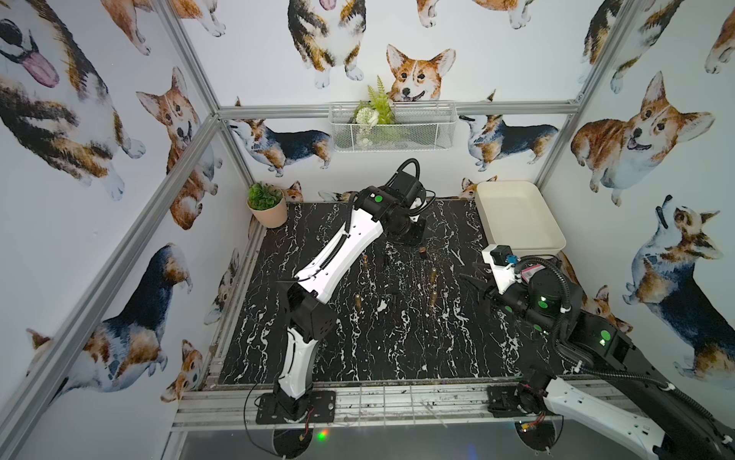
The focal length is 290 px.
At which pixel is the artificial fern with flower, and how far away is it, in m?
(376, 111), 0.832 m
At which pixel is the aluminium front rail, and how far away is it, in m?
(219, 409), 0.764 m
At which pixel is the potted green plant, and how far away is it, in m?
(267, 201), 1.055 m
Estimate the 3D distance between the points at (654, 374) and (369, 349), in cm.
63.1
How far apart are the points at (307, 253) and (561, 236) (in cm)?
92.5
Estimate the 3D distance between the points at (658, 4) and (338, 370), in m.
1.247
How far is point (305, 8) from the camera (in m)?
0.751
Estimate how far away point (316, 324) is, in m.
0.507
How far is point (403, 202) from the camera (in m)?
0.629
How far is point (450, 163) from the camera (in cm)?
113.7
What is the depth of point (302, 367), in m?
0.595
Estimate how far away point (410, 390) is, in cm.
78.5
